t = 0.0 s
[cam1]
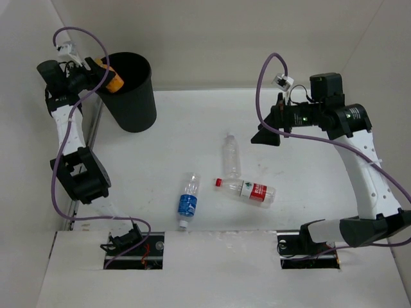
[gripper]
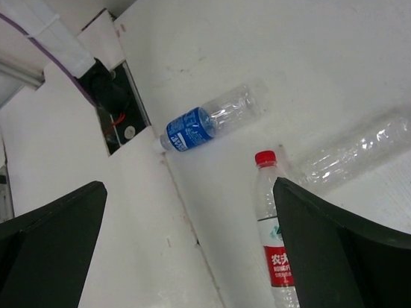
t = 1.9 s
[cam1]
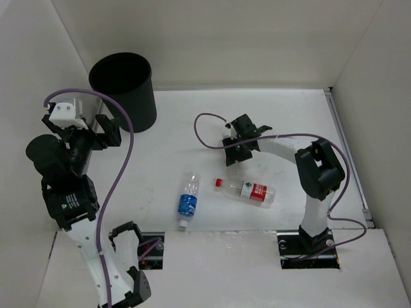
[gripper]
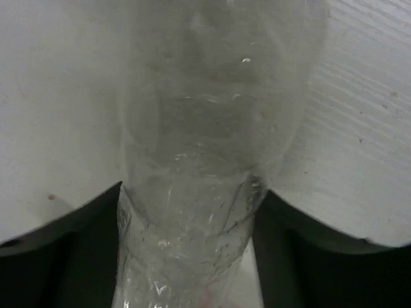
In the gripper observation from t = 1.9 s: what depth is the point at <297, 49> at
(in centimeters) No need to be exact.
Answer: Depth: 12 cm.
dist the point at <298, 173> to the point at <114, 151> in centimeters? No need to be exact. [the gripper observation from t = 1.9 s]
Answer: roughly 10 cm
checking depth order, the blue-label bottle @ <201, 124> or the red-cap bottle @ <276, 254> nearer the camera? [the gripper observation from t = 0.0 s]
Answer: That would be the red-cap bottle.
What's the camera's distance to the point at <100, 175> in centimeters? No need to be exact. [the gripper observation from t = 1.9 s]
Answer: Roughly 18 cm.
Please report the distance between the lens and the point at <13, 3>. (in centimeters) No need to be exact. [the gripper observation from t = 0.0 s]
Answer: 42 cm.
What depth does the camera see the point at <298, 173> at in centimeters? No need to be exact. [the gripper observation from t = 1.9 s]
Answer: The point at <298, 173> sits about 15 cm away.
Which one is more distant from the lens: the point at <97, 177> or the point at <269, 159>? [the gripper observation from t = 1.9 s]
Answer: The point at <97, 177>, I'd say.
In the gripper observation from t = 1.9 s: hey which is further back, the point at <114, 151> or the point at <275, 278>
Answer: My answer is the point at <114, 151>.
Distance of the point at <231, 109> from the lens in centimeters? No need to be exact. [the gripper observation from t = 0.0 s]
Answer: It's roughly 54 cm from the lens.
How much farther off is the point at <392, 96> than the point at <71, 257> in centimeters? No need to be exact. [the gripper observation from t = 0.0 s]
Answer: About 32 cm.
